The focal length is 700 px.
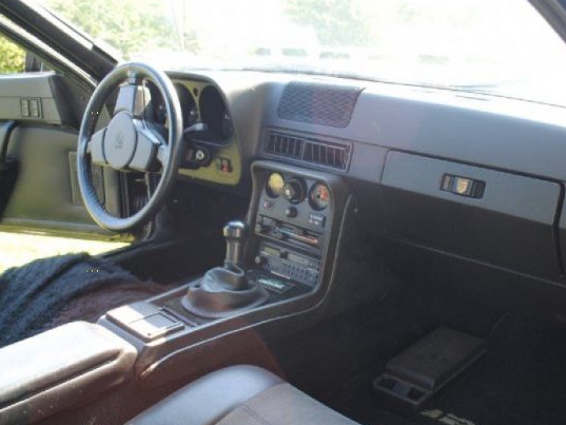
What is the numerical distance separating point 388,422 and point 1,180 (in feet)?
6.42

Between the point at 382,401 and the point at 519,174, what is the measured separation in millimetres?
1054

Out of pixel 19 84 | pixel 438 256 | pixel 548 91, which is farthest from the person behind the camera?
pixel 19 84

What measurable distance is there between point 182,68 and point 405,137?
1197 millimetres

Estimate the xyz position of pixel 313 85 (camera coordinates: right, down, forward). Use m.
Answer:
(0.11, -0.45, 2.49)

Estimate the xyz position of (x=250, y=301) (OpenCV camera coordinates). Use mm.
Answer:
(-108, 293, 2305)

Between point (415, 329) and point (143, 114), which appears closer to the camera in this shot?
point (143, 114)

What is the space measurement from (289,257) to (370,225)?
1.06 ft

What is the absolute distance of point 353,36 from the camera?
8.27 ft

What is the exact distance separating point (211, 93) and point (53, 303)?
0.97 metres

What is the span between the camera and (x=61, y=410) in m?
1.66

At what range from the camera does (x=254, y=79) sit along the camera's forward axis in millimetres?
2670

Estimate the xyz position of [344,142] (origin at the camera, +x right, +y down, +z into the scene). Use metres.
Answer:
(0.21, -0.24, 2.37)

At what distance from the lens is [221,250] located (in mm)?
3226

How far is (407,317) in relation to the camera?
2.83 metres

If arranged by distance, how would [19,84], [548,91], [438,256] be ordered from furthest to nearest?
[19,84] > [438,256] > [548,91]

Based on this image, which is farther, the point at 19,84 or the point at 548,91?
the point at 19,84

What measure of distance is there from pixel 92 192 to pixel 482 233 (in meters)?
1.31

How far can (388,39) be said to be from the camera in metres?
2.41

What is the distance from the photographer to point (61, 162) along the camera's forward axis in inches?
123

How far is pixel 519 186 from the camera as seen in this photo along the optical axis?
1.96m

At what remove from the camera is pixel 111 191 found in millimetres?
3077
